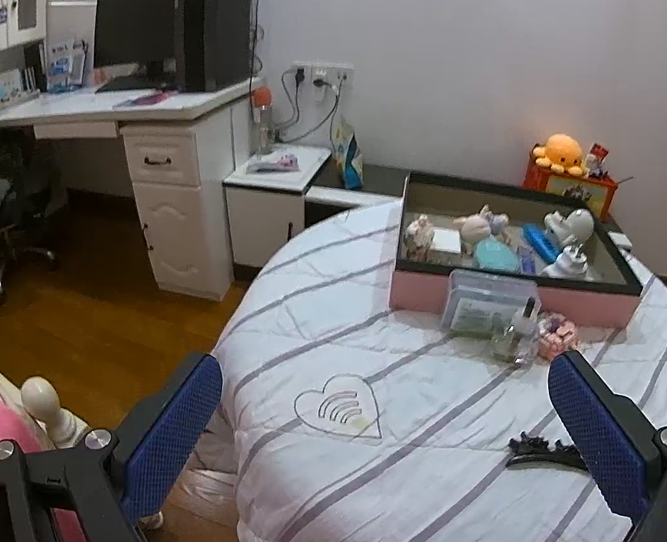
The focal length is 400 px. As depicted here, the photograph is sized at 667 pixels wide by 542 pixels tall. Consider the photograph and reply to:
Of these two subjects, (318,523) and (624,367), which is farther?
(624,367)

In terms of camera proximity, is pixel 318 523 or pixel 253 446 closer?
pixel 318 523

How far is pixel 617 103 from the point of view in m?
1.14

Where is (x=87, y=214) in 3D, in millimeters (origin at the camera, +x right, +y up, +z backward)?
(-1462, 297, -1994)

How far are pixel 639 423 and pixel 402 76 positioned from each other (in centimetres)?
147.6

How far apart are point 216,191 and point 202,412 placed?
127.8 centimetres

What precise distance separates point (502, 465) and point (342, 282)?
9.83 inches

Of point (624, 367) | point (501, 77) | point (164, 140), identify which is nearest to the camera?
point (624, 367)

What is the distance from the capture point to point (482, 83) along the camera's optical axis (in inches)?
49.65

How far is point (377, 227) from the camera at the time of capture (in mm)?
528

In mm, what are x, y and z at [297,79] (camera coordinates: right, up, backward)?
(-155, 733, -1407)

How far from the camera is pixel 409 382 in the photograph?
1.047ft

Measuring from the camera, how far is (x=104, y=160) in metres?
1.89

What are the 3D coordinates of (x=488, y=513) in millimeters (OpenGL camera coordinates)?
(99, -169, -218)

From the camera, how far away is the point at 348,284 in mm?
426

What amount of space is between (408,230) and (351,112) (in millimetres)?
1171

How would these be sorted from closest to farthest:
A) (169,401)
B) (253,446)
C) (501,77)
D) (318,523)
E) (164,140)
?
(169,401) → (318,523) → (253,446) → (164,140) → (501,77)

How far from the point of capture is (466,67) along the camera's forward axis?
1.24 meters

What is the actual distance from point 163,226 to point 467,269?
1195mm

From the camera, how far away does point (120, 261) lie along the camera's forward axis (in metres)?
1.64

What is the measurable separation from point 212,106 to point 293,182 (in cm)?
37.0

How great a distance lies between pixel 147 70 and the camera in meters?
1.42

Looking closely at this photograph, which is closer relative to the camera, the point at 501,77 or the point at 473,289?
the point at 473,289
